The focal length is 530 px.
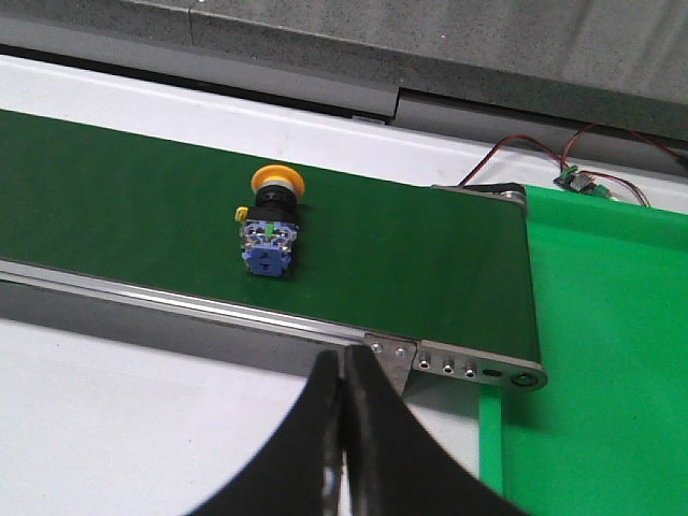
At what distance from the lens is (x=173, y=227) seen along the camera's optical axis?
368mm

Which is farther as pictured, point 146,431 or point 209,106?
point 209,106

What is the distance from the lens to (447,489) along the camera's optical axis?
0.211 feet

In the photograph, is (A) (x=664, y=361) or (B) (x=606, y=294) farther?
(B) (x=606, y=294)

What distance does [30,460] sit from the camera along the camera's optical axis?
0.32 meters

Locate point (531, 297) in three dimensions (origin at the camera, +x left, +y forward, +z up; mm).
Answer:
(-129, 359, -35)

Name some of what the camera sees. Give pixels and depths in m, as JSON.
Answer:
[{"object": "bright green bin", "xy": [614, 355], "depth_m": 0.412}]

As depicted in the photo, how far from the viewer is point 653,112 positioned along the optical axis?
52.4cm

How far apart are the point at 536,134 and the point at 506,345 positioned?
0.34m

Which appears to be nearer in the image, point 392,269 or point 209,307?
point 209,307

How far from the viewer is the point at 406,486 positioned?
65 mm

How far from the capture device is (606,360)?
408 millimetres

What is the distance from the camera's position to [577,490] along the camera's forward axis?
0.34 metres

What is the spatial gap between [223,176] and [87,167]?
100mm

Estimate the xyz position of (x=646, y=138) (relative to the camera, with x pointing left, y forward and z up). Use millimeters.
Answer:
(-326, 569, 114)

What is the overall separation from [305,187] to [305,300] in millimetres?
108

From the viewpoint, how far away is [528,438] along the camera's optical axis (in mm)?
359

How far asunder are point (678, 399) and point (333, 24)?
458 millimetres
